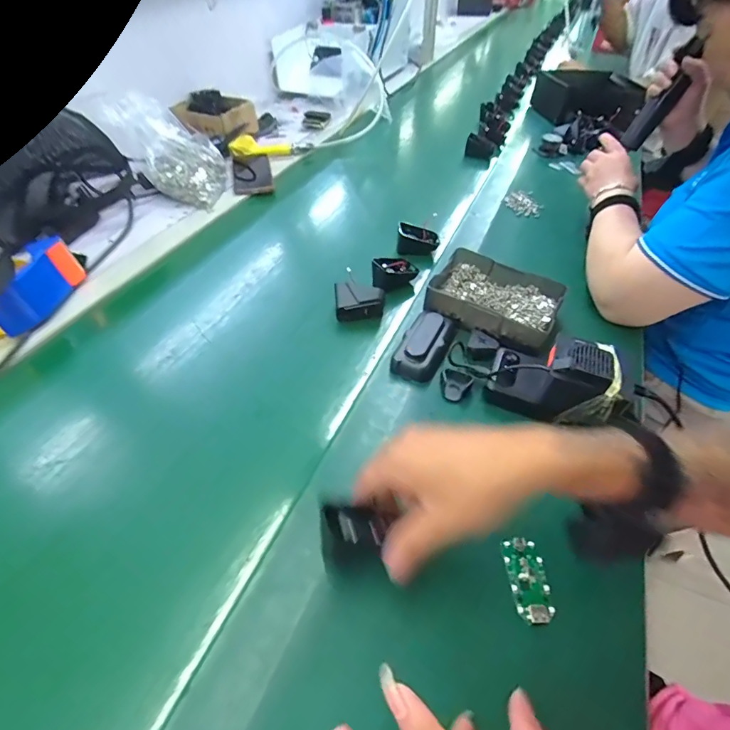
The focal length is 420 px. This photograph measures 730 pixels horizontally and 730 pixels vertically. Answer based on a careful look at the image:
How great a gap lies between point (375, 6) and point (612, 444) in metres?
1.649

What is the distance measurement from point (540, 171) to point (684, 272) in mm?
576

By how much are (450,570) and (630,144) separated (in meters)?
0.794

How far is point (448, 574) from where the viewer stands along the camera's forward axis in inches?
13.66

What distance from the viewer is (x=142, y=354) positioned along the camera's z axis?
0.693 m

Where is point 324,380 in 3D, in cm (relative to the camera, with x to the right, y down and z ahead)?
(-5.1, 1.9, 53.5)

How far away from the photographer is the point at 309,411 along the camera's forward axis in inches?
21.06

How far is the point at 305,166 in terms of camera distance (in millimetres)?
1000

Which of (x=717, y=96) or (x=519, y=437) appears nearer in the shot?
(x=519, y=437)

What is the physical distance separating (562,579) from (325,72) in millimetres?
1477

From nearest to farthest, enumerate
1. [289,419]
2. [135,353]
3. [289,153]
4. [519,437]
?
1. [519,437]
2. [289,419]
3. [135,353]
4. [289,153]

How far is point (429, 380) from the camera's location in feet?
1.612

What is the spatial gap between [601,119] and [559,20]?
1.150 metres

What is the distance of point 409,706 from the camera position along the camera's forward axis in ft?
0.672

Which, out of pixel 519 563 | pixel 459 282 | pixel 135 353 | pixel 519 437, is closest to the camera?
pixel 519 437

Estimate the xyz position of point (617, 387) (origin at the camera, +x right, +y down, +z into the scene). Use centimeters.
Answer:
(23.9, 2.1, 40.2)

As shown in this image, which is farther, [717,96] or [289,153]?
[289,153]

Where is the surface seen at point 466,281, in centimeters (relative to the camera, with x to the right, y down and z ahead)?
(14.4, -11.9, 60.3)

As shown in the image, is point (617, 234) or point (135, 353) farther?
point (135, 353)

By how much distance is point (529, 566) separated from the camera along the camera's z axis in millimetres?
356

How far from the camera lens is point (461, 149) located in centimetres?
99.0

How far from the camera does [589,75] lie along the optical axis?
1.197 metres

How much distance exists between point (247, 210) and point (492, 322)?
1.820ft
